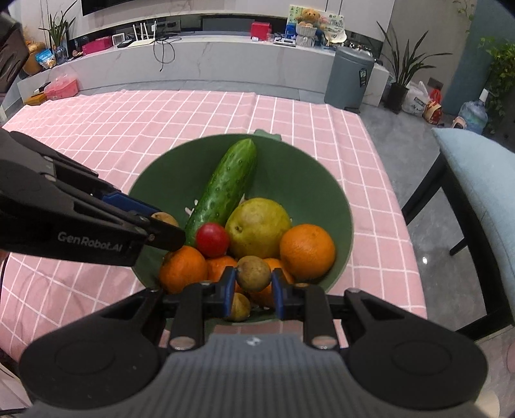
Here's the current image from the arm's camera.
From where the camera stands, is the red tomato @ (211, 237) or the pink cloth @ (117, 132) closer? The red tomato.
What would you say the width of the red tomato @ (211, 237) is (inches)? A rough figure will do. Approx. 1 in.
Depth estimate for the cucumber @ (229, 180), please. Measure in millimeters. Approx. 225 mm.
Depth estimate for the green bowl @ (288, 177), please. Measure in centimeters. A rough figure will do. Approx. 25 cm.
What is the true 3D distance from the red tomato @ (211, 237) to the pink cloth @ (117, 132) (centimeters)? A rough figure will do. Approx. 34 cm.
